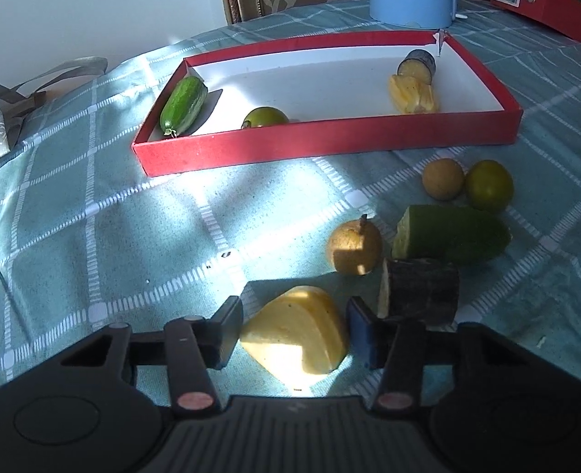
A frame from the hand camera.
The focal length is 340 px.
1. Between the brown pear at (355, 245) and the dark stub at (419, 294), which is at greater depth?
brown pear
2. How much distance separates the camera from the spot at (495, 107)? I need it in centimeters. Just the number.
25.2
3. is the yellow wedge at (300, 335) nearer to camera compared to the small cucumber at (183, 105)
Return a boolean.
True
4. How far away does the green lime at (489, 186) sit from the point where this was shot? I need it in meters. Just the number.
0.183
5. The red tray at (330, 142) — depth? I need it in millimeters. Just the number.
237
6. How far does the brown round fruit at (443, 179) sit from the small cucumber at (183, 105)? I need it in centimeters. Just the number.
22.2
